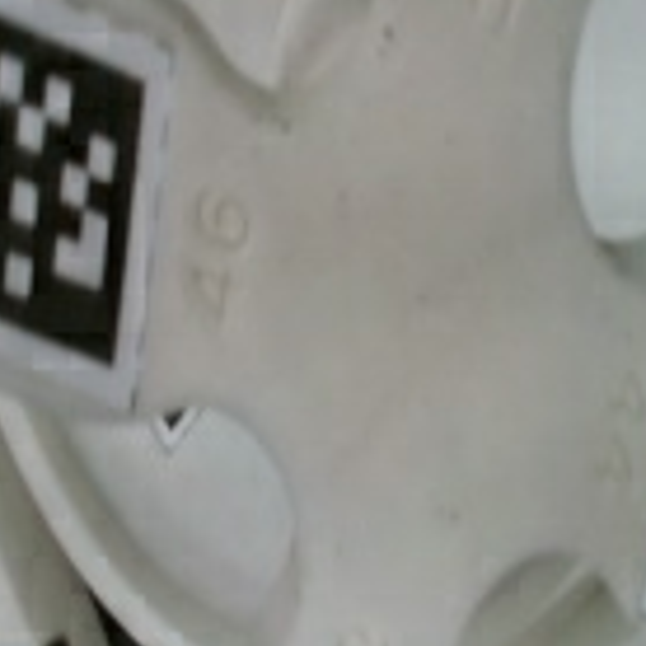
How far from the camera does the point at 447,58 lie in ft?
0.272

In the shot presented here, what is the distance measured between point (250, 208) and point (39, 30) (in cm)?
2.5

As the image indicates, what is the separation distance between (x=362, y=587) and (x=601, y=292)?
3.6cm

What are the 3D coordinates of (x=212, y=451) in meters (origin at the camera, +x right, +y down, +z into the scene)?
(-0.031, 0.021, 0.210)

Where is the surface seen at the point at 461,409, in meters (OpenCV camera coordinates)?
(0.017, 0.006, 0.090)

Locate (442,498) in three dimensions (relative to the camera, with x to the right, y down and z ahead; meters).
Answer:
(0.015, 0.012, 0.092)

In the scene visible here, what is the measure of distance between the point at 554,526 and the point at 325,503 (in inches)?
1.16

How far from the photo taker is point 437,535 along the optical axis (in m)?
0.093

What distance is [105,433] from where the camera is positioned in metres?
0.208

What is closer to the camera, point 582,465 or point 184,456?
point 582,465

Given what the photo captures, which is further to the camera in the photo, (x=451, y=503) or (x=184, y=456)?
(x=184, y=456)

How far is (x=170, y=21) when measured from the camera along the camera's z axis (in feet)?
0.267

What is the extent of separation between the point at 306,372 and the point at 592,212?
13.5 centimetres

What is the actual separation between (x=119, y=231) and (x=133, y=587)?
13.7cm

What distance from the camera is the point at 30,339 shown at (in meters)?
0.086

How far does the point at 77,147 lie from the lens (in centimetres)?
8.2

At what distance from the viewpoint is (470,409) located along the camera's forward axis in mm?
90

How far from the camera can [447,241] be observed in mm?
86

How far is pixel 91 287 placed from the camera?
0.085 meters

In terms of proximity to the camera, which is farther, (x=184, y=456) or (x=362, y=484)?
(x=184, y=456)

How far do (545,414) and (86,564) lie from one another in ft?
0.491
